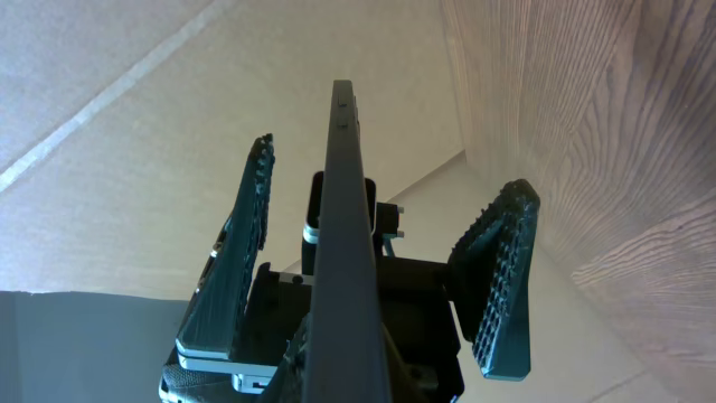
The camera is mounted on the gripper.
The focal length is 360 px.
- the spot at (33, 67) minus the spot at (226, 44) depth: -7.4 cm
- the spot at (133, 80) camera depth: 38.8 cm
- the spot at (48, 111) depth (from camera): 37.1 cm
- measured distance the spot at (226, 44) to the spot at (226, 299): 36.3 cm
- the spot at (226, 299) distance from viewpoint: 12.9 cm
